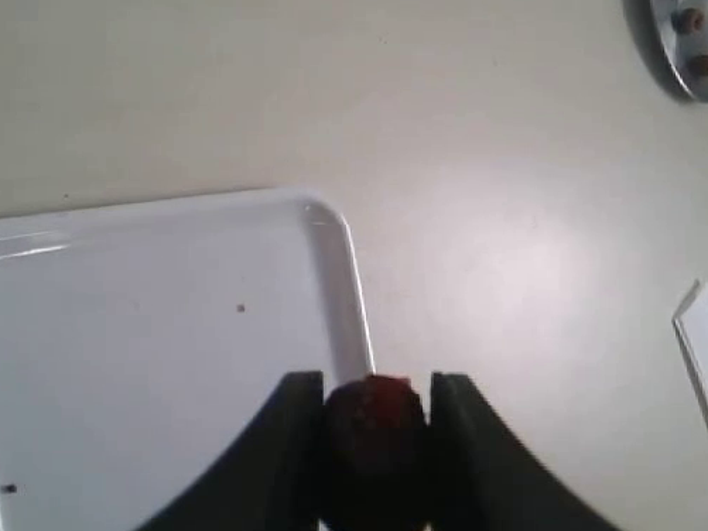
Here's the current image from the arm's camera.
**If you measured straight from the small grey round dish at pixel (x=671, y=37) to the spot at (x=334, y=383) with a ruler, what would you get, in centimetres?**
52.2 cm.

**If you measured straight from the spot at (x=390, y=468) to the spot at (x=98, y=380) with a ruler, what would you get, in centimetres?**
20.1 cm.

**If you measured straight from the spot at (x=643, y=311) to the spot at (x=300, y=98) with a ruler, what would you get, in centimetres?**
37.5 cm.

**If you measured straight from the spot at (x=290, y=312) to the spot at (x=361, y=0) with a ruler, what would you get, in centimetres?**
18.5 cm.

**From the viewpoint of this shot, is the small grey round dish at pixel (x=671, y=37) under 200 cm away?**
Yes.

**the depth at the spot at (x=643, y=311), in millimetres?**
584 mm.

